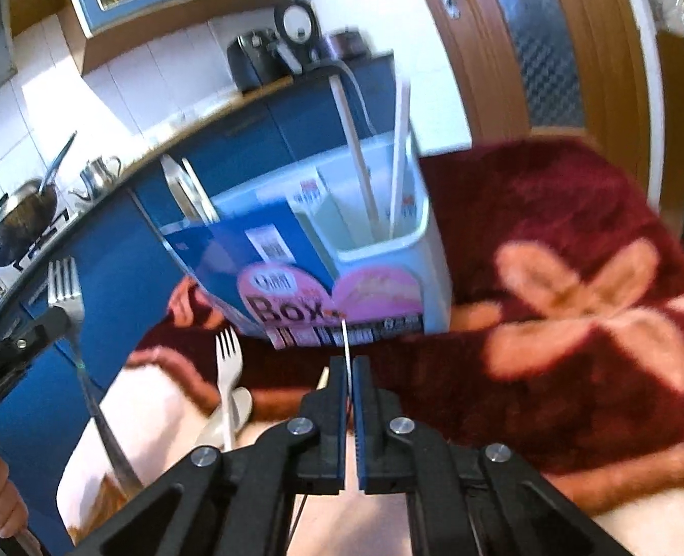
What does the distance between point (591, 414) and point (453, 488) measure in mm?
113

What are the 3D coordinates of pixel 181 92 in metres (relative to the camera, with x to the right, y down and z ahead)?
(-0.684, -0.794, 1.026)

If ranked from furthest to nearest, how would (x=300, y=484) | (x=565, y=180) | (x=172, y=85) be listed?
(x=172, y=85), (x=565, y=180), (x=300, y=484)

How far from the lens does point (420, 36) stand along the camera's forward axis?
1.042 meters

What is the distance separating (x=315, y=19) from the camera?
46.48 inches

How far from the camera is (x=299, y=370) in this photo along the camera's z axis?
20.7 cm

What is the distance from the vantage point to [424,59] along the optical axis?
112.1 cm

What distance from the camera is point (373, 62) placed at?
3.730ft

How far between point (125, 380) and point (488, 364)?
0.376 m

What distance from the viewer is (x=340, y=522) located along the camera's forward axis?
0.118m

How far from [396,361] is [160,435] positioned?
20.6cm

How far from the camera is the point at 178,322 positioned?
0.377 meters

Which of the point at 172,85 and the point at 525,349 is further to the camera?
the point at 172,85

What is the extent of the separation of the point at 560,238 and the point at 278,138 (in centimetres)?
86.3

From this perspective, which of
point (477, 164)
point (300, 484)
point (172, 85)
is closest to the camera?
point (300, 484)

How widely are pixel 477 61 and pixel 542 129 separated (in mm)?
399

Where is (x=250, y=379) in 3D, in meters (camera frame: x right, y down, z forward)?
(-0.069, 0.076, 0.219)

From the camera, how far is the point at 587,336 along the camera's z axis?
0.442 feet

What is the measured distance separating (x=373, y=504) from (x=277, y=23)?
161.7 centimetres

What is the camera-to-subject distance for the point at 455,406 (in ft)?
0.478

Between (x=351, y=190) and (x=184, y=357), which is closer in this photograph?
(x=351, y=190)

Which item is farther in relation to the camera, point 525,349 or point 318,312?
point 318,312

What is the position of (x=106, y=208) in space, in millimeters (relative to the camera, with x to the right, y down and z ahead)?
(-536, -161, 549)
